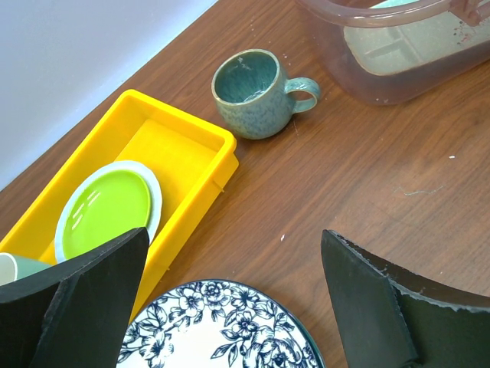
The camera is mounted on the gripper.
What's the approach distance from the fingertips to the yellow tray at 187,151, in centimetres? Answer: Roughly 27.1 cm ahead of the tips.
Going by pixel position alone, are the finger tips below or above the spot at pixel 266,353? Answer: The finger tips appear above the spot at pixel 266,353 in the frame.
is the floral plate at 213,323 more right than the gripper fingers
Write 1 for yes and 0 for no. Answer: 0
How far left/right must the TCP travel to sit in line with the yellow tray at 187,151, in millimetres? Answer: It comes to 86 mm to the left.
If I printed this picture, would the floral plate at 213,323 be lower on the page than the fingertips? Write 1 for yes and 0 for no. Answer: 1.
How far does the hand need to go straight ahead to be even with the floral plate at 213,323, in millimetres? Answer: Roughly 18 mm ahead of the tips.
